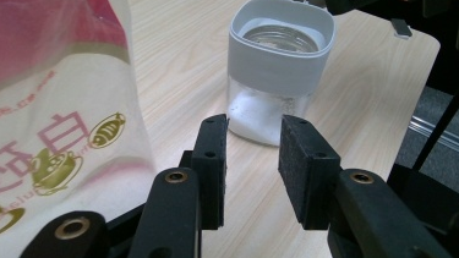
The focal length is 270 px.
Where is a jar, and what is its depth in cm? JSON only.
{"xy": [277, 59], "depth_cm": 17.9}
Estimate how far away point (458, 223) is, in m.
0.064
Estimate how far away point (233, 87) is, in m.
0.223
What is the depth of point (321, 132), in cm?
26.7
